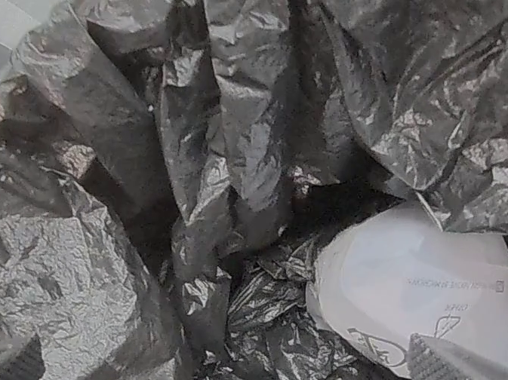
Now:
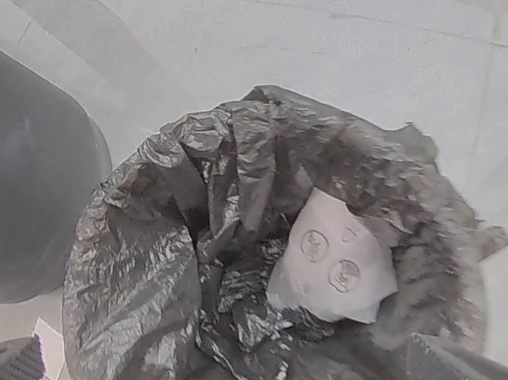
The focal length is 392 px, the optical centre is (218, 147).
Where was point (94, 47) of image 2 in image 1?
out of view
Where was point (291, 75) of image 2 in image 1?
out of view
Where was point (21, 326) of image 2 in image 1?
out of view
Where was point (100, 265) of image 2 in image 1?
out of view
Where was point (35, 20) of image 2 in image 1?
out of view
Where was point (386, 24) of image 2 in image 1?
out of view
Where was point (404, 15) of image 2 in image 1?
out of view
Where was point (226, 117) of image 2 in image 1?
out of view
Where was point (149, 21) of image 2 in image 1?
out of view
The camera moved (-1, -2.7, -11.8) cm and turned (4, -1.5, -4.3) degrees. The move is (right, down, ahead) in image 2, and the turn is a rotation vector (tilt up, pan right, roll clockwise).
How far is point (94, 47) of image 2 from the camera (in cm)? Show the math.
Match in image 1: out of view, so can't triangulate
Depth by eye ≈ 63.2 cm
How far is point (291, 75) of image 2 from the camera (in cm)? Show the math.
Match in image 1: out of view, so can't triangulate
Depth by eye ≈ 48.1 cm
